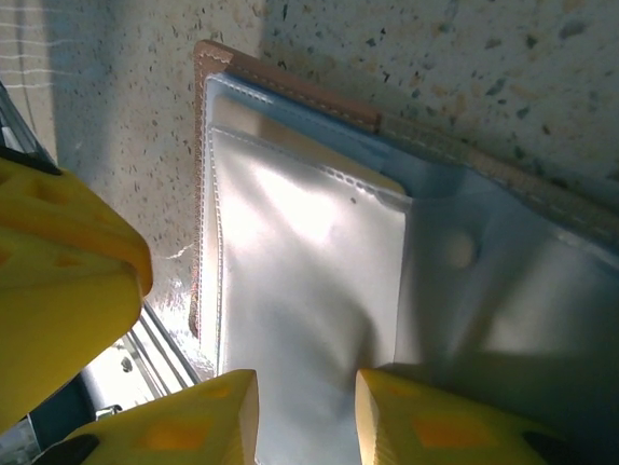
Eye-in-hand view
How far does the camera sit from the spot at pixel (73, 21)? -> I'd say 20.9cm.
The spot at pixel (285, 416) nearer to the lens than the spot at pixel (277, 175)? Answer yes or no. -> no
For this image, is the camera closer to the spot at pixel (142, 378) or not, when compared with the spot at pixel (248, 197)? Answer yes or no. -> no
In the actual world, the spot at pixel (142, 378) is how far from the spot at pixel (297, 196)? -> I'd say 24.5cm.
